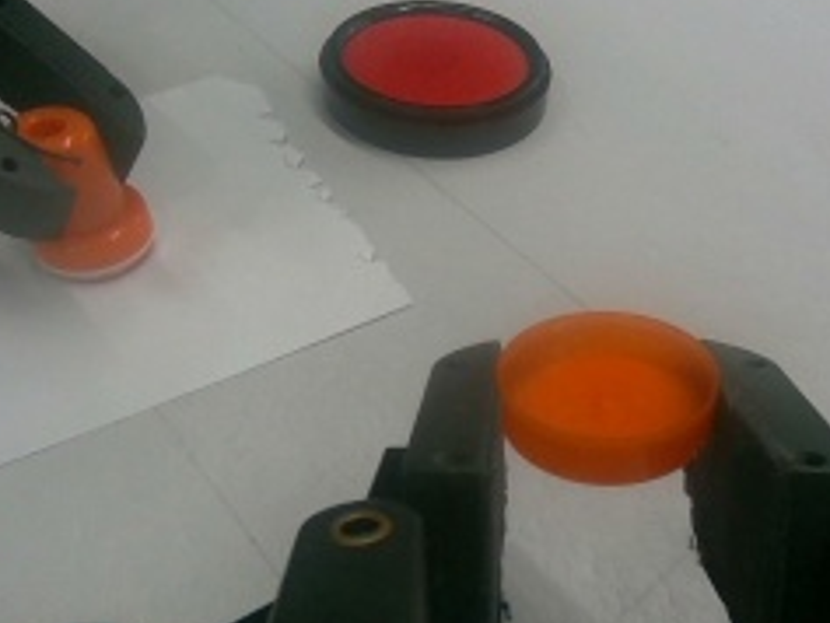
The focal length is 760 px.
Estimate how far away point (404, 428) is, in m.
0.16
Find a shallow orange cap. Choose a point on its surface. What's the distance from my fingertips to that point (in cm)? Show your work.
Where the fingertips would meet: at (591, 407), depth ~ 11.2 cm
Shallow orange cap: at (611, 397), depth ~ 8.2 cm
Forward = object depth - fingertip depth = 8.2 - 11.2 = -3.0 cm
Right of the fingertips ~ 0.0 cm
Down from the fingertips ~ -0.3 cm
Total distance = sqrt(forward**2 + right**2 + down**2) = sqrt((-3.0)**2 + 0.0**2 + (-0.3)**2) = 3.0 cm
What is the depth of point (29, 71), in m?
0.16
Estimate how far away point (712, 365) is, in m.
0.09
